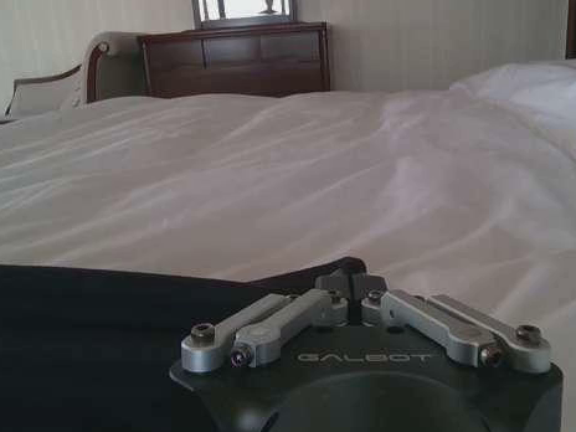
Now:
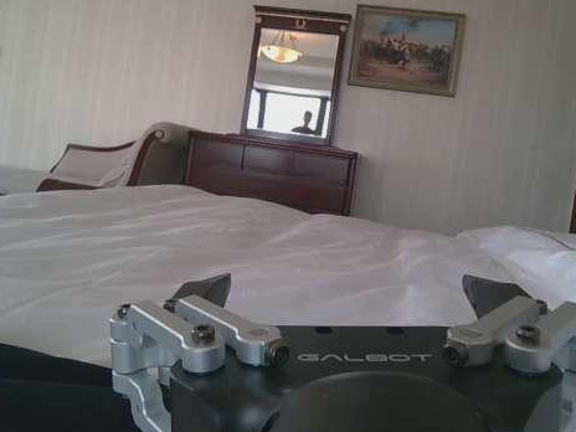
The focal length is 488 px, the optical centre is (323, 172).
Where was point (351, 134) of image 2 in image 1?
[316, 4]
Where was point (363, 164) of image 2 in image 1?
[334, 34]
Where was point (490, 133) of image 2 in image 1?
out of view
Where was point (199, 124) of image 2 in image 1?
[148, 28]
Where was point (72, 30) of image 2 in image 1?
out of view
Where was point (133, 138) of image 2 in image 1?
[81, 59]
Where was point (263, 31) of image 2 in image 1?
out of view
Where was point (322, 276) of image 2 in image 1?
[282, 171]
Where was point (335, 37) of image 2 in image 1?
out of view
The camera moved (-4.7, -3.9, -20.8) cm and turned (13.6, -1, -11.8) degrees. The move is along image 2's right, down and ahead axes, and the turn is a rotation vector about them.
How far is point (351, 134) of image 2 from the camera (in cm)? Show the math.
In image 1: (316, 4)
Lens distortion: small
Without the rotation = (316, 4) rotated by (-13.6, 1, 11.8) degrees = (346, 128)
Shift in y = 128 − 134 = -6 px, too small to triangulate
Estimated depth ≈ 368.5 cm
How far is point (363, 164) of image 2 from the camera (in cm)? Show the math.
In image 1: (334, 34)
Lens distortion: small
Without the rotation = (334, 34) rotated by (-13.6, 1, 11.8) degrees = (357, 158)
Shift in x = 357 − 363 = -6 px, too small to triangulate
Estimated depth ≈ 367.4 cm
